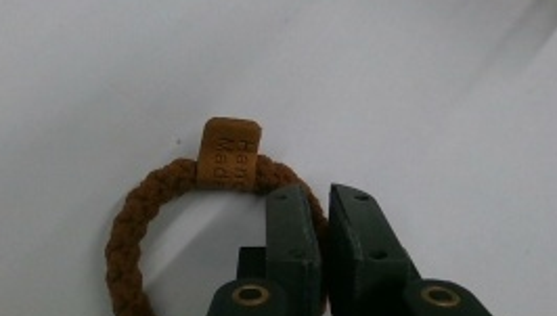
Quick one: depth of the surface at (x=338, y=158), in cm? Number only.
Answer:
12.9
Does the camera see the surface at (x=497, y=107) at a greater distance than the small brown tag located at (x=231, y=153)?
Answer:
Yes.
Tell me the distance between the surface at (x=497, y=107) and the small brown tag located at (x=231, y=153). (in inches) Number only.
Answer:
3.6
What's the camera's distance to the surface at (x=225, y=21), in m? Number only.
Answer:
0.141
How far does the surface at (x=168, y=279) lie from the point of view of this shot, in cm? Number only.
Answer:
11.1
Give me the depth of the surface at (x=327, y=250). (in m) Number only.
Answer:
0.098
